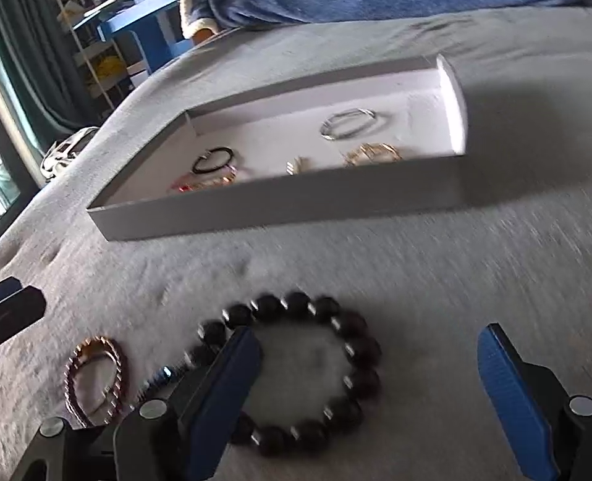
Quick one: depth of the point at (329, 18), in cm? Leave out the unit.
88.5
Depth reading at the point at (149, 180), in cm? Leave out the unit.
35.9
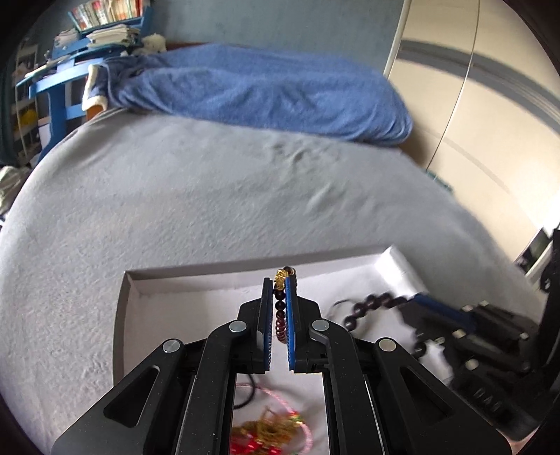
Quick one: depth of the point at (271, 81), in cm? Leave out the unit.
67.5
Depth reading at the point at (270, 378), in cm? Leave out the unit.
14.3
